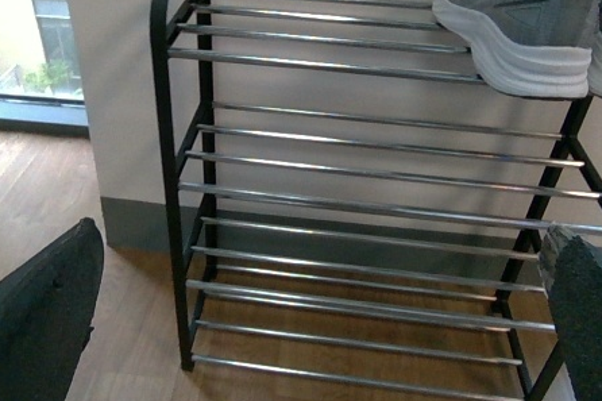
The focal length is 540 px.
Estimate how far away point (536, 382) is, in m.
0.703
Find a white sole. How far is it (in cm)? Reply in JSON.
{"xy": [528, 70], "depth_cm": 42.1}
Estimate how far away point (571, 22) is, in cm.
40.0
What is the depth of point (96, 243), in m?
0.096
